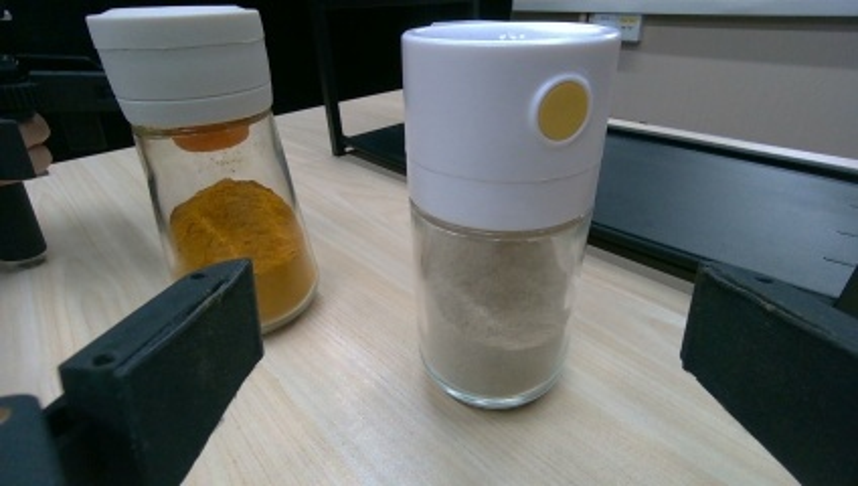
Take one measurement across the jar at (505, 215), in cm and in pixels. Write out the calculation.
True size ≈ 5.6 cm
Edge pixels: (411, 215), (589, 215)
Apparent size = 589 − 411 = 178 px
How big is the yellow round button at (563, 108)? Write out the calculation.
True size ≈ 1.4 cm
Edge pixels: (563, 82), (563, 138)
Apparent size = 138 − 82 = 56 px
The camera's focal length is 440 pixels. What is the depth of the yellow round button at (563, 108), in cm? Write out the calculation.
Depth = focal length × true size / apparent size = 440 × 1.4 / 56 = 11.0 cm
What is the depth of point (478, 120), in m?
0.11
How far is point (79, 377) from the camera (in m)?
0.05
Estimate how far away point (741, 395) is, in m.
0.08
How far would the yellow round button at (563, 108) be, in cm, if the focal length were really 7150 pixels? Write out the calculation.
Depth = focal length × true size / apparent size = 7150 × 1.4 / 56 = 178.8 cm
